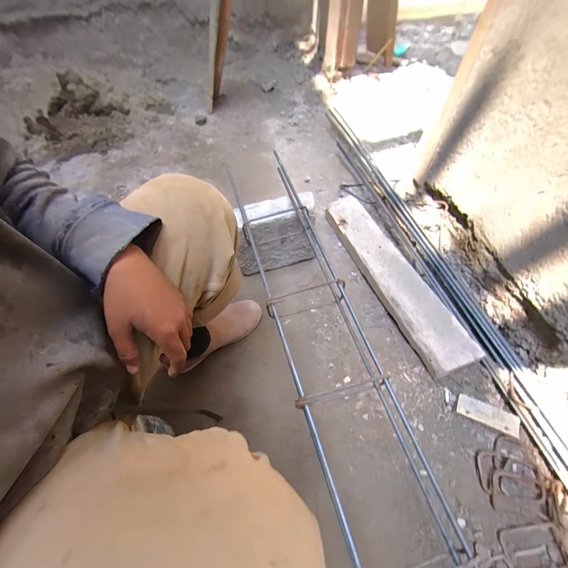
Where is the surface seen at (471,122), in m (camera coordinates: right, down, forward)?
(0.396, -0.342, 0.574)

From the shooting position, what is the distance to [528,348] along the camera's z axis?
0.556m

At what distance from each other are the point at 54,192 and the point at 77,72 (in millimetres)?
1334

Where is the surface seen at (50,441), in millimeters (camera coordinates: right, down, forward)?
(-212, 143, 246)

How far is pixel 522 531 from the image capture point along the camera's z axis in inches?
18.48

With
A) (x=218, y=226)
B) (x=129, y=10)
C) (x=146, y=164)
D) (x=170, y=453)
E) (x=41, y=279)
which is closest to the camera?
(x=170, y=453)

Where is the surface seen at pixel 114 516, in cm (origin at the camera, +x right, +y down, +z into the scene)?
(-11.3, 15.5, 18.1)

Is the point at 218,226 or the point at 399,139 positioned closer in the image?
the point at 218,226

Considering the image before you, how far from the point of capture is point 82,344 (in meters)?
0.271

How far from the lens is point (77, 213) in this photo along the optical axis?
28.2 centimetres

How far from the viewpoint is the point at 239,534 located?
16.5 cm

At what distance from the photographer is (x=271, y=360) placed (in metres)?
0.678

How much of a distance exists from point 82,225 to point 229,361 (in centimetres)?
48.1

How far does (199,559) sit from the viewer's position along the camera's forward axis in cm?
15.8

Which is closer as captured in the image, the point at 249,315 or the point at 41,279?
the point at 41,279

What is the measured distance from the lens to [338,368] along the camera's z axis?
652 mm

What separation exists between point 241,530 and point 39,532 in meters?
0.154

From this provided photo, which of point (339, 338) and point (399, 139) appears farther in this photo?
point (399, 139)

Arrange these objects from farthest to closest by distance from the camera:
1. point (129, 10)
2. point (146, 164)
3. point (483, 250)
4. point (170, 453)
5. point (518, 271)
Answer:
point (129, 10)
point (146, 164)
point (483, 250)
point (518, 271)
point (170, 453)

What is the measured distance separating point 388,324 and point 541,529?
43.0cm

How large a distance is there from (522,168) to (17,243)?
0.723 m

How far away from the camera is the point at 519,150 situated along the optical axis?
485mm

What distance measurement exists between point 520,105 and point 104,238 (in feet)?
2.214
